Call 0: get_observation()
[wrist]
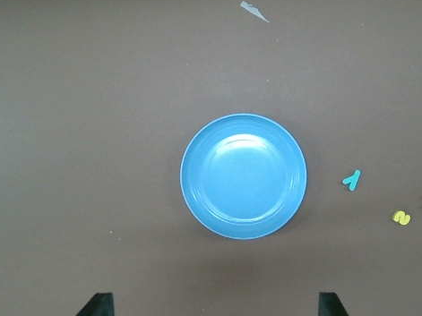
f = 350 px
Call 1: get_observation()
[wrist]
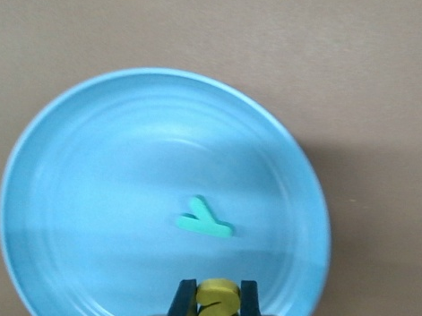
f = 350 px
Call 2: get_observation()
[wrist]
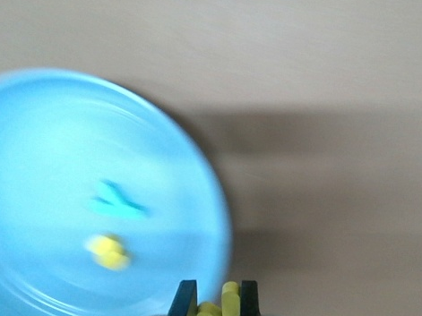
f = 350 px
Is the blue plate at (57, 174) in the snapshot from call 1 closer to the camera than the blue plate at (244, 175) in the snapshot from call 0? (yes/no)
Yes
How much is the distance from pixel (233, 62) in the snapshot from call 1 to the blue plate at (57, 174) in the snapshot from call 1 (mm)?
128 mm
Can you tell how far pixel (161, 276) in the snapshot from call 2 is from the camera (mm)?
244 mm
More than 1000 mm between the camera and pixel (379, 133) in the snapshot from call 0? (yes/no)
No
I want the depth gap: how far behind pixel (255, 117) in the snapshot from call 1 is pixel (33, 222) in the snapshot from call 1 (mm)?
37 mm
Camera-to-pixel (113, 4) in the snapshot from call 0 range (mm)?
579 mm
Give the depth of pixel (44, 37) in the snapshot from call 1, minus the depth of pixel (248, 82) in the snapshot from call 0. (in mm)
-335 mm
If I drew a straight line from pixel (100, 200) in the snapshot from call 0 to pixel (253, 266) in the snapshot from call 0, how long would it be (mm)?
278 mm
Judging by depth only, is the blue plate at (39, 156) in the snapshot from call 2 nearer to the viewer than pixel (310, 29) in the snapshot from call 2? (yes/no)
No
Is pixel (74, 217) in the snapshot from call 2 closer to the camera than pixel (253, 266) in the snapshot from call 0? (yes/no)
Yes
